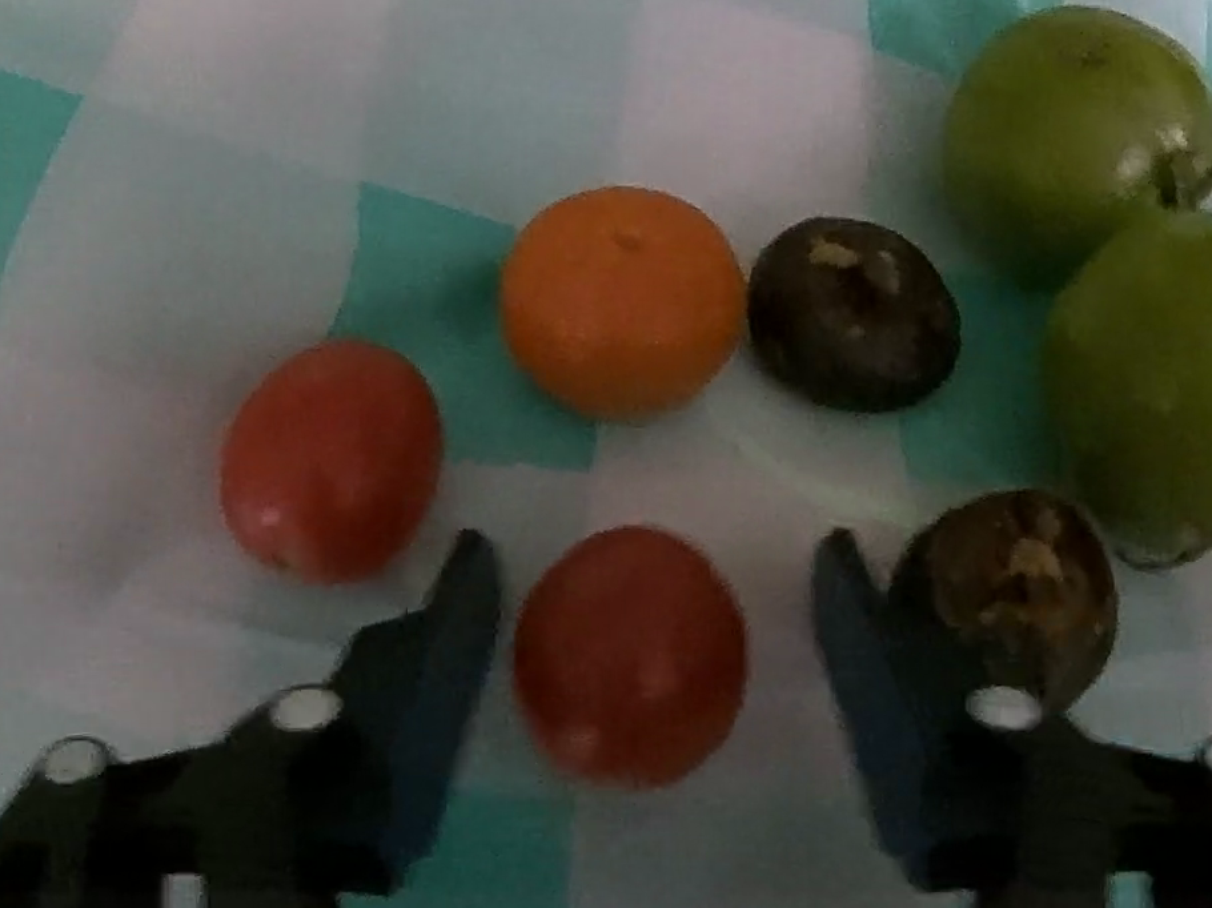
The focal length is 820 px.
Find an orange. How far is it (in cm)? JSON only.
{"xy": [622, 289], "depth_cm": 13.0}
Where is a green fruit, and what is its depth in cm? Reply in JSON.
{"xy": [1080, 121], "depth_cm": 13.7}
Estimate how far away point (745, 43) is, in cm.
18.1
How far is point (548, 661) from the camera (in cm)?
9.9
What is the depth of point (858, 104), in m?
0.19
